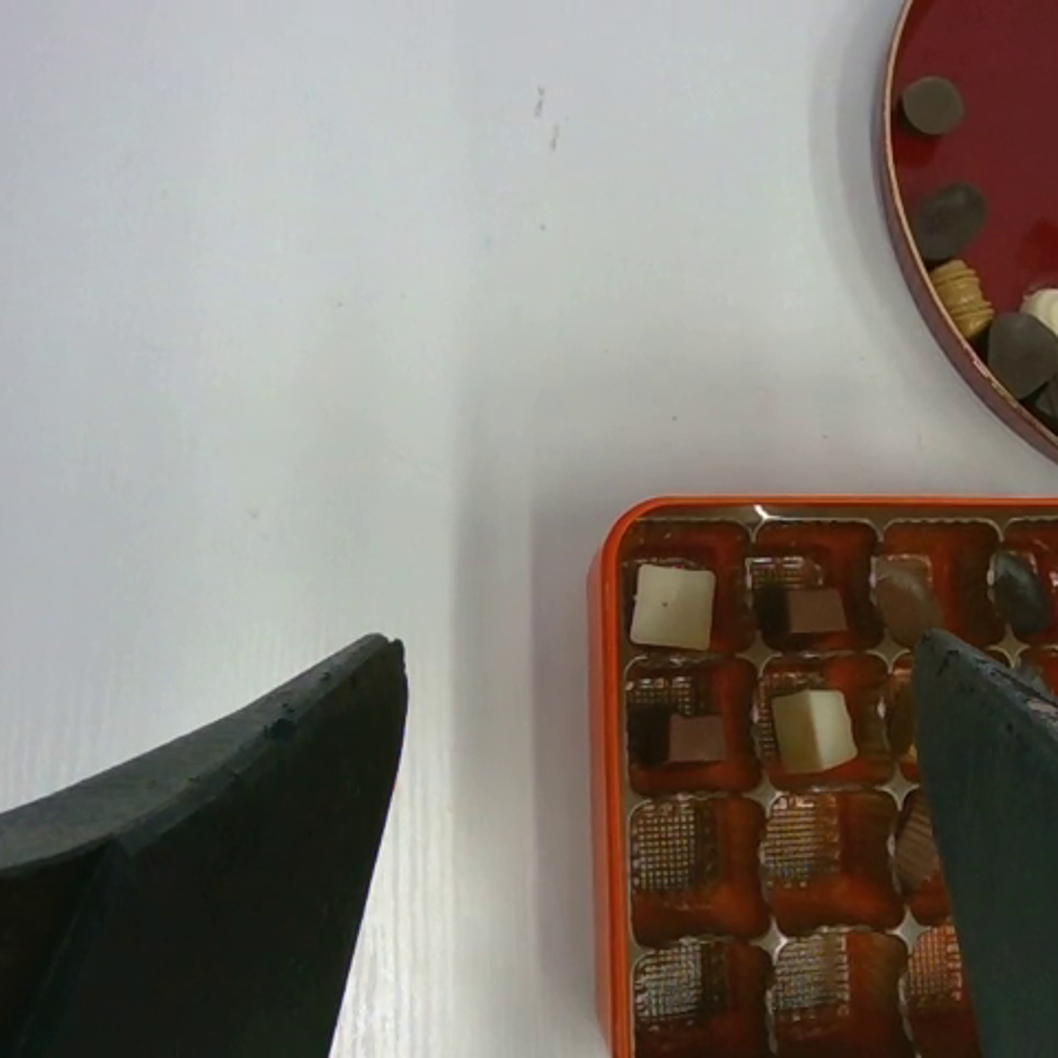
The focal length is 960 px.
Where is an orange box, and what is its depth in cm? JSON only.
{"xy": [799, 541], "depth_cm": 31.8}
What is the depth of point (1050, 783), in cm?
9.4
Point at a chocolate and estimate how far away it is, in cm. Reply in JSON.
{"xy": [1026, 347], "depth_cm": 36.4}
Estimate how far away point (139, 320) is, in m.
0.329
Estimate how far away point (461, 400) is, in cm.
34.3
